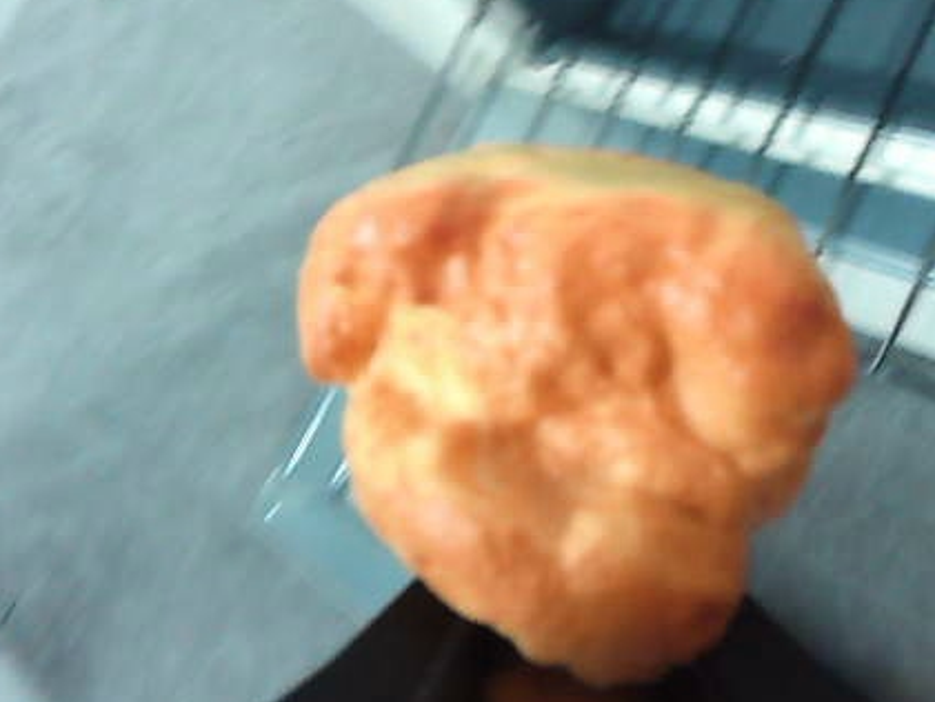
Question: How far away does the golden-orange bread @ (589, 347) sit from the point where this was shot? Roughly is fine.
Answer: 0.08 m

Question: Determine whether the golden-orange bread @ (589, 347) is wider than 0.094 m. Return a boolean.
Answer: False

